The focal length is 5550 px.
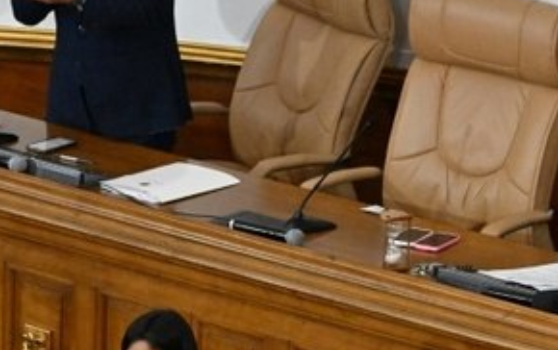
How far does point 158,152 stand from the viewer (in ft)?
44.9

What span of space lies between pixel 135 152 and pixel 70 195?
1.17 m

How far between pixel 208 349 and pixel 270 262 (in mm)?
374

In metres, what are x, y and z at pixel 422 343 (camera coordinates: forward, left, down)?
(11.51, -0.30, 0.35)

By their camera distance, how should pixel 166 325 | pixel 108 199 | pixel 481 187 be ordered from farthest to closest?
pixel 481 187
pixel 108 199
pixel 166 325

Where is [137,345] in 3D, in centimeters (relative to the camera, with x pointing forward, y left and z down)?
(1007, 26, 31)

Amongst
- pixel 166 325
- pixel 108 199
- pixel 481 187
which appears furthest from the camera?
pixel 481 187

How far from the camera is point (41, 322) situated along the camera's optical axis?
12.7 m

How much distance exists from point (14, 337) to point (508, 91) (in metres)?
2.41

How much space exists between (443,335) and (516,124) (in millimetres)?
3358

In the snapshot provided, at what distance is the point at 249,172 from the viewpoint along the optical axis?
14713mm

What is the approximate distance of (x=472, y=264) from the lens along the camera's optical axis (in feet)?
40.0

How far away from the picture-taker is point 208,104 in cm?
1613

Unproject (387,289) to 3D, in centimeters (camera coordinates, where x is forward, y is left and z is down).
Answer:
(1158, -23, 24)

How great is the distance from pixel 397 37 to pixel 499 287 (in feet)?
15.5

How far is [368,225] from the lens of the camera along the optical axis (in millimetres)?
12639

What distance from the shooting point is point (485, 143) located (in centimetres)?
1487

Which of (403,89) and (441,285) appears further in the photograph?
(403,89)

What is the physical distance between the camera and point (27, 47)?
1696cm

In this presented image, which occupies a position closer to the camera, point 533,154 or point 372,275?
point 372,275

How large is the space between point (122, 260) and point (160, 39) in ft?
7.58

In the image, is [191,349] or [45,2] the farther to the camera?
[45,2]

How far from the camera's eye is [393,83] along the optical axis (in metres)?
16.1
